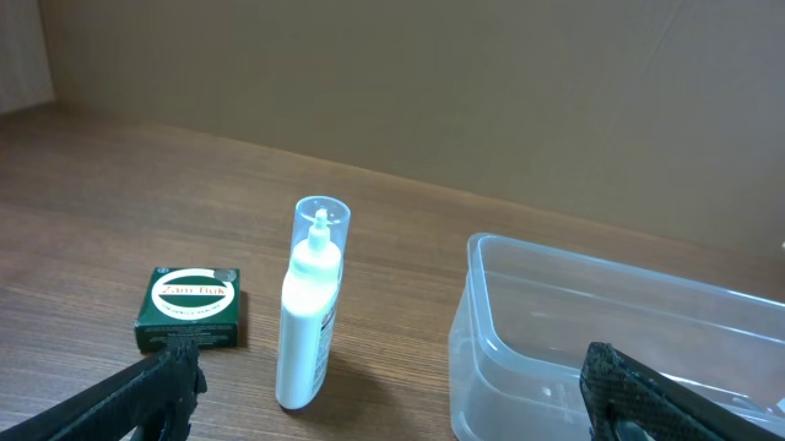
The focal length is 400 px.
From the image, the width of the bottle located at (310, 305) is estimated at 3.0 centimetres.
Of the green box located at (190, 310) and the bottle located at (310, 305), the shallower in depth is the bottle.
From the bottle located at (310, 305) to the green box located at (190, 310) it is 12.1 centimetres.
